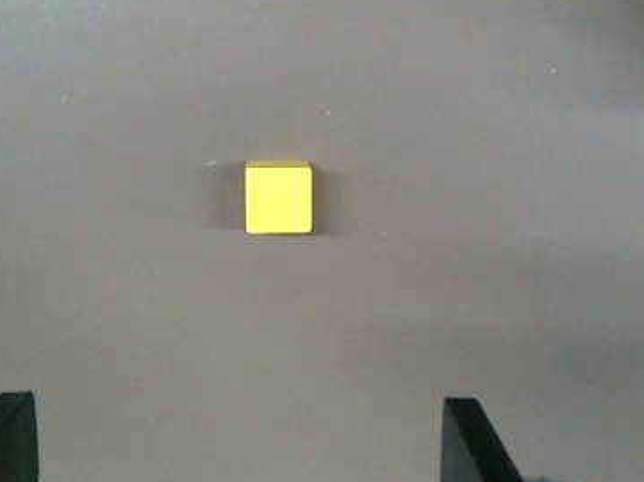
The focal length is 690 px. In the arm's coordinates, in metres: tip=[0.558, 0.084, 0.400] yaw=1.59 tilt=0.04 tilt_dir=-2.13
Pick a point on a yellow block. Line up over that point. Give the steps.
Yellow block: pixel (277, 186)
Spot straight below the gripper: (287, 198)
Gap right in the picture ~ -0.008 m
Gap up in the picture ~ 0.008 m
Picture right, in the arm's axes = (cos(yaw), sin(yaw)) = (cos(1.59), sin(1.59)) = (-0.019, 1.000)
Picture up, in the arm's axes = (-sin(yaw), cos(yaw)) = (-1.000, -0.019)
Move = gap right * picture right + gap up * picture up = -0.008 * (-0.019, 1.000) + 0.008 * (-1.000, -0.019) = (-0.008, -0.008) m
Target = tip + move = (0.558, 0.084) + (-0.008, -0.008) = (0.550, 0.076) m
Length of the move = sqrt((-0.008)**2 + (-0.008)**2) = 0.011 m
Lined up before the move (within 0.02 m)? 0.011 < 0.02, so yes
